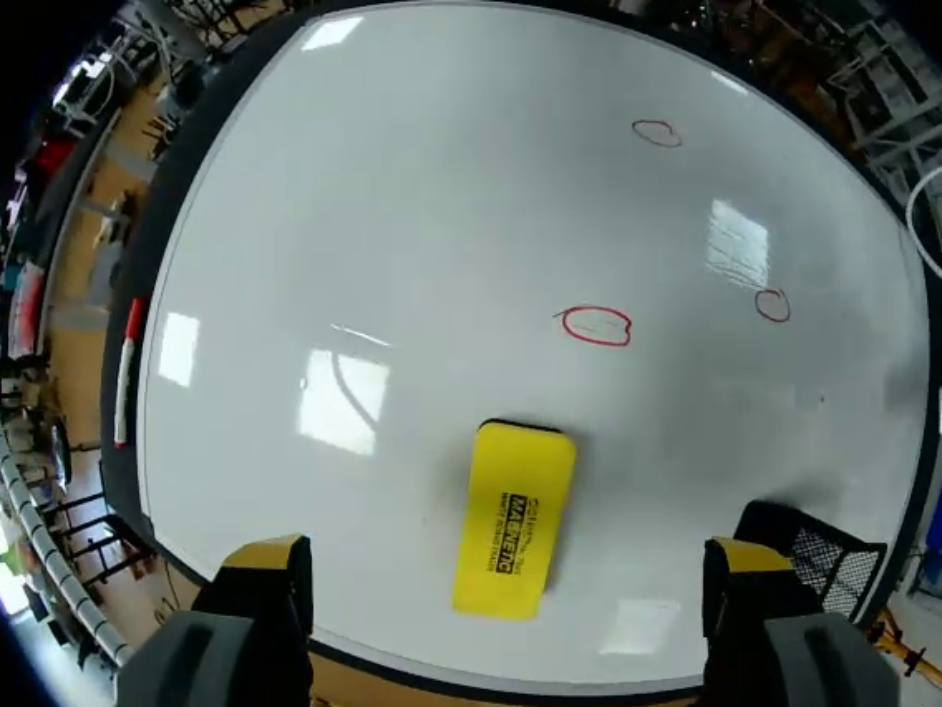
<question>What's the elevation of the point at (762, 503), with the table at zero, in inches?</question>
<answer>0.0</answer>
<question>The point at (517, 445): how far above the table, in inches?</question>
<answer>1.0</answer>
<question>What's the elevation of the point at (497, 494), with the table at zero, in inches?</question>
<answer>1.0</answer>
